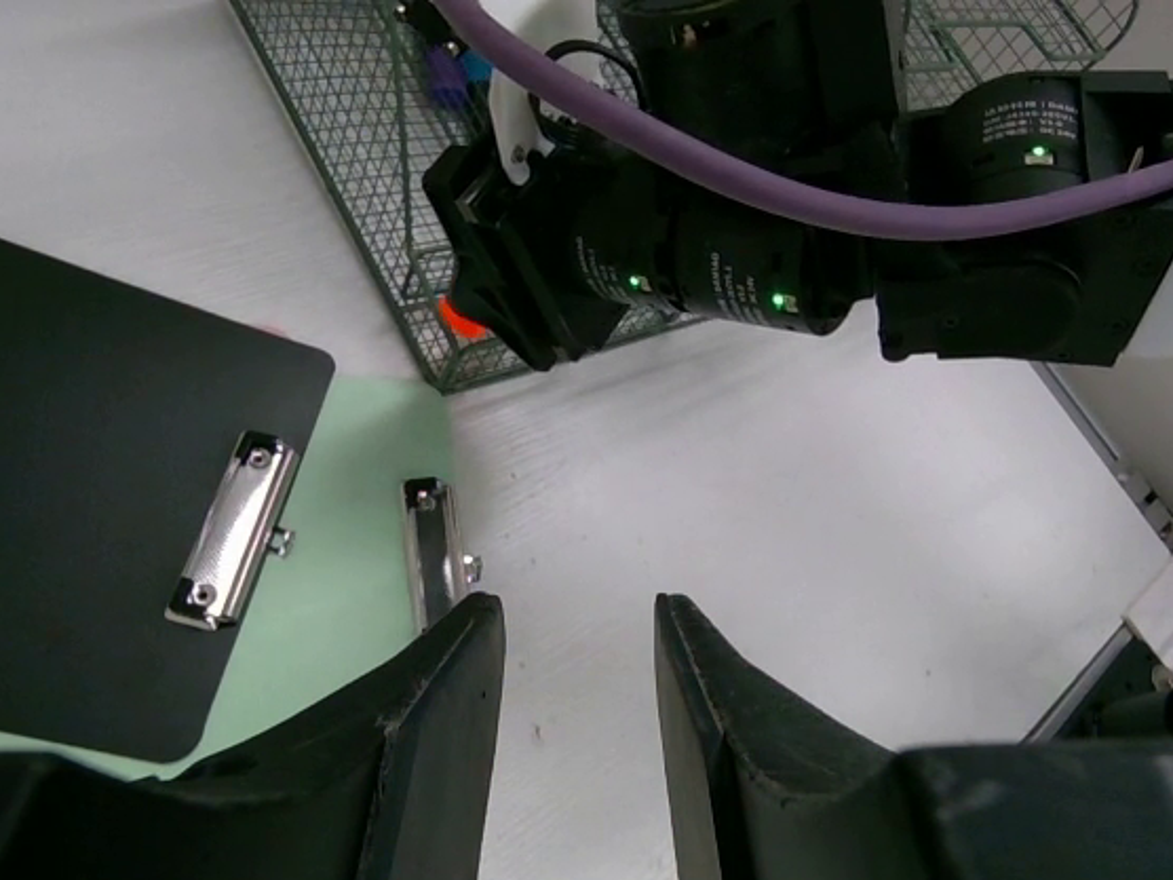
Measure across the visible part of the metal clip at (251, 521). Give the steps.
True size ≈ 9.6 cm
Endpoints: (205, 630), (284, 446)
Size in the image = √((284 - 205)² + (630 - 446)²) = 200 px
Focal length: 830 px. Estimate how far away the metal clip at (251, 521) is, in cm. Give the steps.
Distance from the camera = focal length · true size / size in the image = 830 · 9.6 / 200 = 39.8 cm
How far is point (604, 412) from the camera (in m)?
0.51
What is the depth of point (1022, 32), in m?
0.67
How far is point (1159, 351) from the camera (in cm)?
24.4
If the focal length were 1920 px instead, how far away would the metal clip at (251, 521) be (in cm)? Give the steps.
Distance from the camera = focal length · true size / size in the image = 1920 · 9.6 / 200 = 92.2 cm
